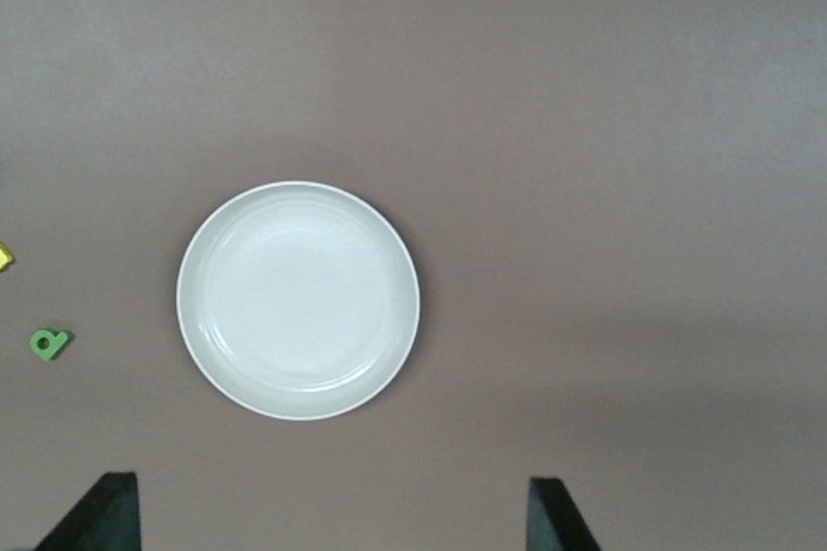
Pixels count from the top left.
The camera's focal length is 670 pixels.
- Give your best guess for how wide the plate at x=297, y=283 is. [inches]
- 7.8 in
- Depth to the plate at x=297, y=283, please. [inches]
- 22.0 in
